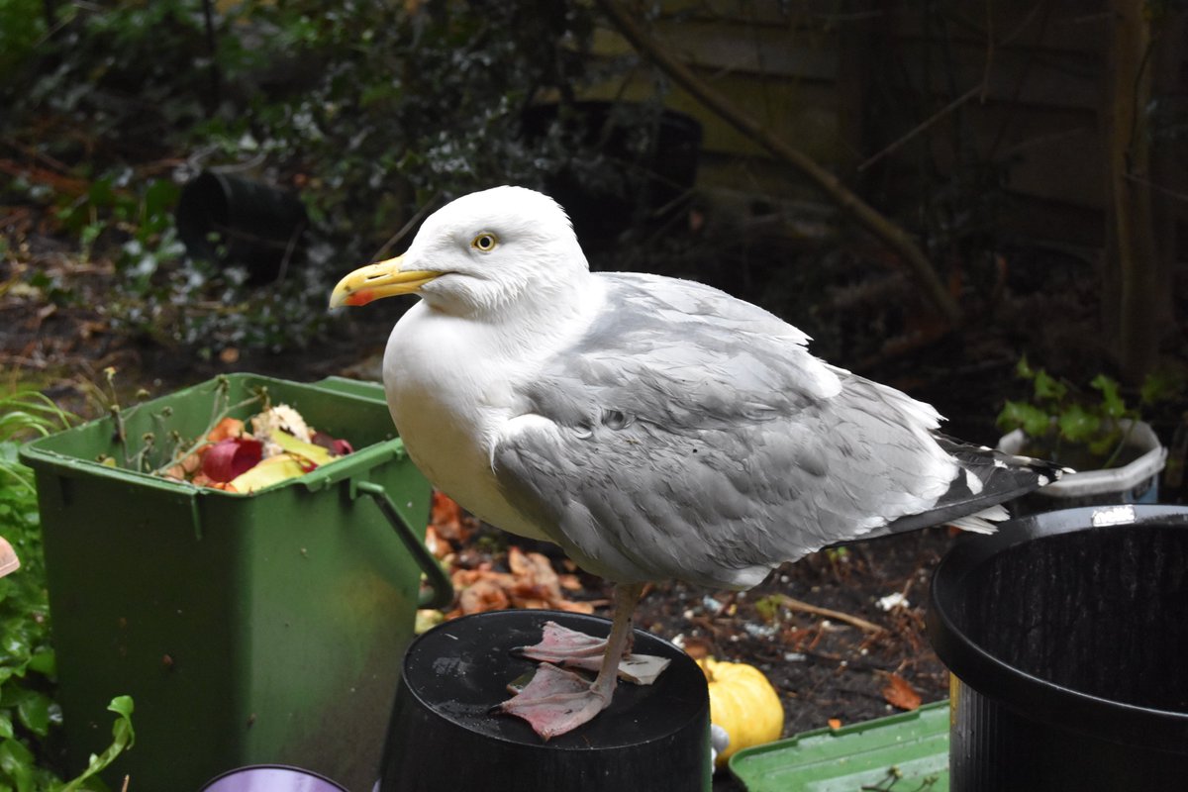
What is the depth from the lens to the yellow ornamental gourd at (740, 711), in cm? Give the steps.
Edges: (703, 657), (723, 764)
Real span across the view: about 22.6 cm
Span in the image = sqrt((723 - 703)^2 + (764 - 657)^2) = 109 px
Focal length: about 1280 px
Distance = focal length * real span / span in the image = 1280 * 22.6 / 109 = 265.4 cm
